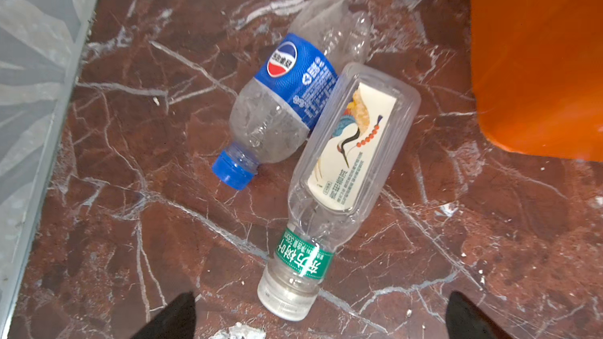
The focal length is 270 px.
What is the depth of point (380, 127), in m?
0.17
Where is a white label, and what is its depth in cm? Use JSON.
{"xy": [338, 174], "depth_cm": 16.8}
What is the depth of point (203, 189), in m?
0.24
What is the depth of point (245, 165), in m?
0.20
